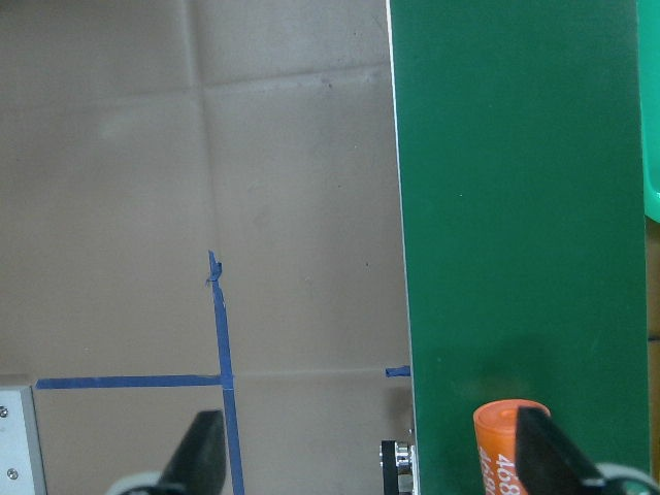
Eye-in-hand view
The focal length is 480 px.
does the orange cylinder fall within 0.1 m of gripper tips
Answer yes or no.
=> No
